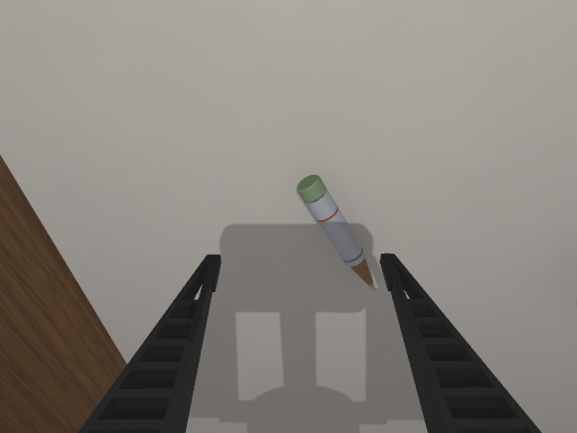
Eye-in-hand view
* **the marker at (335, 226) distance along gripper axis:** 3.6 cm
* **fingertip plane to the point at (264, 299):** 5.1 cm
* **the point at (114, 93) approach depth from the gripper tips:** 5.4 cm
